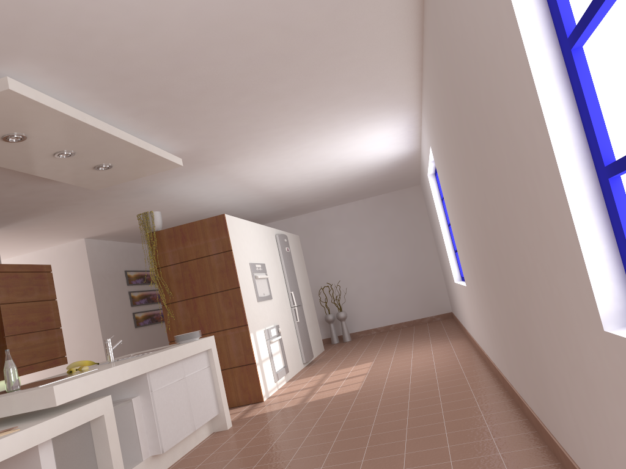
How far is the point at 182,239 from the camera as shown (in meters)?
5.84

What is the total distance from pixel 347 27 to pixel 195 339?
9.10 ft

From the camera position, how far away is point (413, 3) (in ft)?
10.5

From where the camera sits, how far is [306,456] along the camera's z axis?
10.9ft

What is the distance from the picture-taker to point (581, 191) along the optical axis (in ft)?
4.54

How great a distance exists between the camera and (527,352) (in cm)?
259

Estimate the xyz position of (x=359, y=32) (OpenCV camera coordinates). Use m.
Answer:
(0.29, -1.28, 3.41)

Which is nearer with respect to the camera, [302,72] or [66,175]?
[302,72]

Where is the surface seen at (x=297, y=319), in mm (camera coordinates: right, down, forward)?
(-219, 1199, 7622)

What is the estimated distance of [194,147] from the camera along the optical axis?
4945 millimetres

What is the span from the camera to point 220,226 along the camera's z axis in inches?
227

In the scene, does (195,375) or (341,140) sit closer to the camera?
(195,375)

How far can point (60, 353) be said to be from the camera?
6.33m

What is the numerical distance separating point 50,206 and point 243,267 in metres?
2.16

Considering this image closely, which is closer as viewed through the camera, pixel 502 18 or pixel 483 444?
pixel 502 18

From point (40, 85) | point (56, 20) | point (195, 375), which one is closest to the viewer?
point (56, 20)

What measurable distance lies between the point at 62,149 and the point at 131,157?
62 cm

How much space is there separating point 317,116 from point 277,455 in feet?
9.37

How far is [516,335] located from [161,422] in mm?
2368

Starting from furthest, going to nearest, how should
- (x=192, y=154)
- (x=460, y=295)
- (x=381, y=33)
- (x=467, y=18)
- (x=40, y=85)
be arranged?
(x=460, y=295)
(x=192, y=154)
(x=381, y=33)
(x=40, y=85)
(x=467, y=18)

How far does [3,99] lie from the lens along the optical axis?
2951mm

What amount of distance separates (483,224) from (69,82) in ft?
8.36

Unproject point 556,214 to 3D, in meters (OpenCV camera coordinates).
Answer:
(0.68, -0.06, 1.52)
